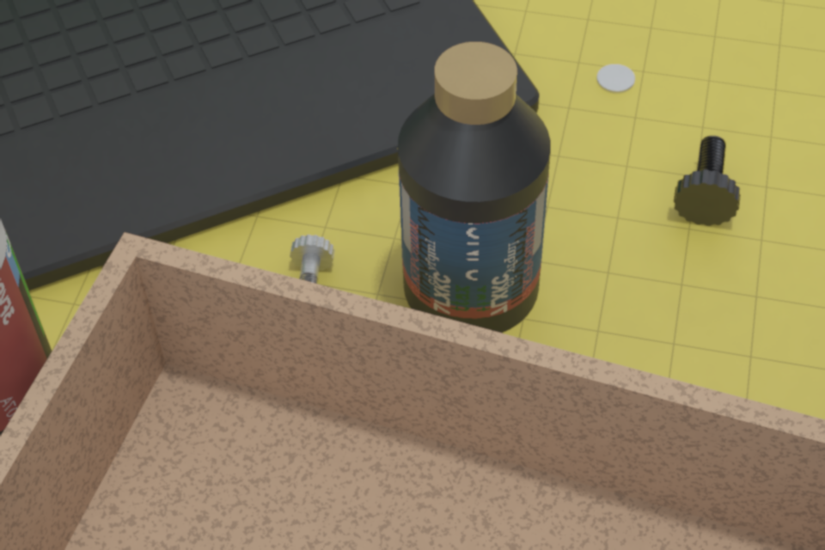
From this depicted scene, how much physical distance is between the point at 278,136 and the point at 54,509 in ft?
0.705

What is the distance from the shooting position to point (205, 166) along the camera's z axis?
0.643 m

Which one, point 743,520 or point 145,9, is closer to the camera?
point 743,520

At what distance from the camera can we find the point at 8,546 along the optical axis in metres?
0.489

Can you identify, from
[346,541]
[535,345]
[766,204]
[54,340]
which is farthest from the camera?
[766,204]

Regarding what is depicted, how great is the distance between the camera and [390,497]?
21.52 inches

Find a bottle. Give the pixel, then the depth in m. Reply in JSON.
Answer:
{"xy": [473, 193], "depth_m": 0.524}

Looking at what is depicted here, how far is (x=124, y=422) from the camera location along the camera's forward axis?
22.06 inches

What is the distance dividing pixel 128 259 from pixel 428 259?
11.8cm

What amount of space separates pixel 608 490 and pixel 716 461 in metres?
0.055

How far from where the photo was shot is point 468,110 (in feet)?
1.668

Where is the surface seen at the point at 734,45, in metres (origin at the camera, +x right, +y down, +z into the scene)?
(0.161, -0.115, 0.703)

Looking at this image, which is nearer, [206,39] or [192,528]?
[192,528]

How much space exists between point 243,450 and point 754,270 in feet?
0.773

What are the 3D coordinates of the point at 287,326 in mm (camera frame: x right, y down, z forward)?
(-47, 20, 533)

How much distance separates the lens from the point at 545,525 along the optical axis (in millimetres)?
538

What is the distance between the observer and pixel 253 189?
0.634 meters

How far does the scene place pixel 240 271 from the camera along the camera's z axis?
1.723 ft
